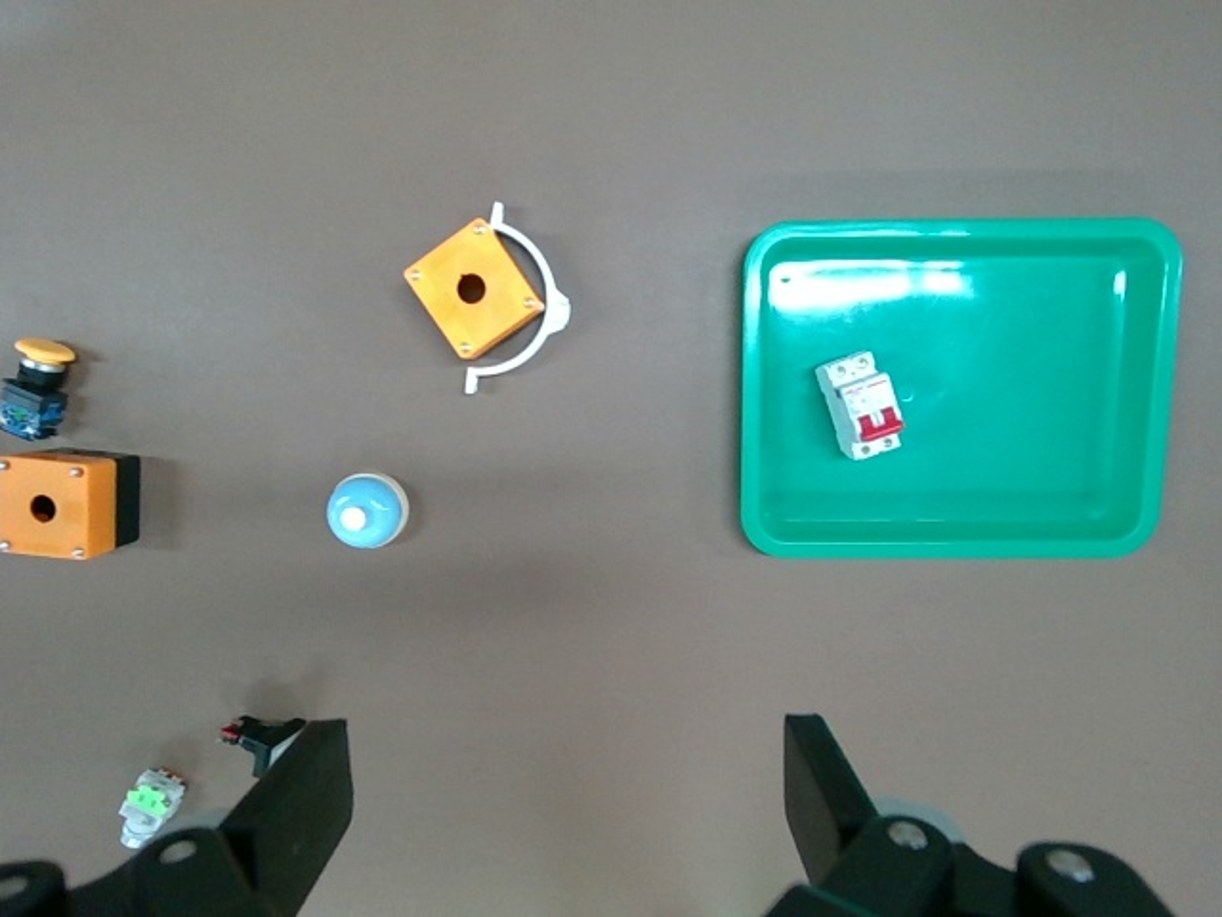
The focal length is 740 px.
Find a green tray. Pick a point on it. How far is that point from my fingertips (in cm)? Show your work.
Where the fingertips would meet: at (566, 730), depth ≈ 16.4 cm
Green tray: at (955, 541), depth ≈ 59.0 cm
Forward = object depth - fingertip depth = 59.0 - 16.4 = 42.6 cm
Right of the fingertips ≈ 28.4 cm
Down from the fingertips ≈ 0.4 cm
Total distance = sqrt(forward^2 + right^2 + down^2) = sqrt(42.6^2 + 28.4^2 + 0.4^2) = 51.2 cm
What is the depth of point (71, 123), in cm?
59.7
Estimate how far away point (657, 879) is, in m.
0.669
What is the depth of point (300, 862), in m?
0.126
